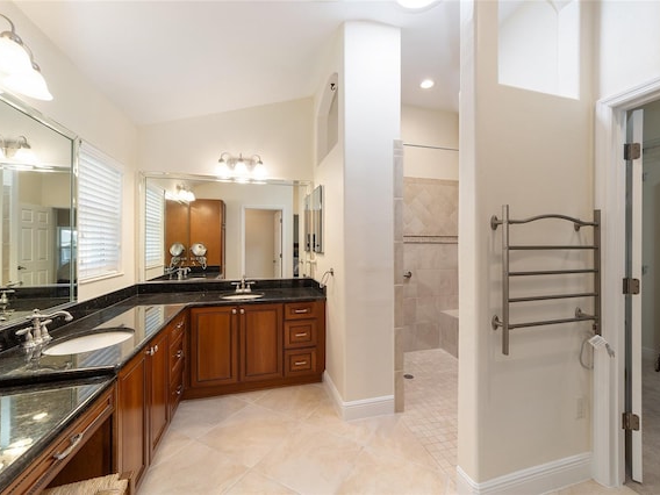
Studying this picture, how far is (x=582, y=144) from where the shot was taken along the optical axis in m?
1.71

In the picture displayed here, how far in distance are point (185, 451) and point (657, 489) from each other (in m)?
2.79

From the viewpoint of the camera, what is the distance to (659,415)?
232 centimetres

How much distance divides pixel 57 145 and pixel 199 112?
1455 mm

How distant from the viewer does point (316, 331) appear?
2.92 metres

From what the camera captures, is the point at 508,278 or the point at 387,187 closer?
the point at 508,278

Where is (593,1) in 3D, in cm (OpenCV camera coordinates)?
(151, -141, 170)

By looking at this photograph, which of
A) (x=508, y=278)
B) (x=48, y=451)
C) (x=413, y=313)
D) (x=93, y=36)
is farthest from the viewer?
(x=413, y=313)

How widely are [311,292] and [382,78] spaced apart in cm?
206

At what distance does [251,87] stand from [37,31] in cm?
150

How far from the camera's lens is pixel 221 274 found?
3377 millimetres

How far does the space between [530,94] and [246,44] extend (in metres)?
1.97

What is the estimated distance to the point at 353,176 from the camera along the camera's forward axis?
7.64 feet

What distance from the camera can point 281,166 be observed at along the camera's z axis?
11.3ft

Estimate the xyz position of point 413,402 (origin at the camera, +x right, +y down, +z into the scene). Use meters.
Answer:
(0.73, 1.36, 2.63)

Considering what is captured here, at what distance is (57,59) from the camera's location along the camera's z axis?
196cm

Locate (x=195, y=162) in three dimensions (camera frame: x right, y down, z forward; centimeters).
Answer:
(-142, -90, 326)

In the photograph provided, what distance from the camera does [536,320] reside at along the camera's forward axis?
1634 mm

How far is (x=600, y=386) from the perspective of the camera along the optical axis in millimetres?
1690

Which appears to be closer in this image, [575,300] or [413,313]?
[575,300]

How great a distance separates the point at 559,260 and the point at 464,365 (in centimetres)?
81

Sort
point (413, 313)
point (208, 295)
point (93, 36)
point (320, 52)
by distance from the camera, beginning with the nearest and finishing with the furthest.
point (93, 36), point (320, 52), point (208, 295), point (413, 313)

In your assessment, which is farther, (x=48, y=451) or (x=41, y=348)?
(x=41, y=348)
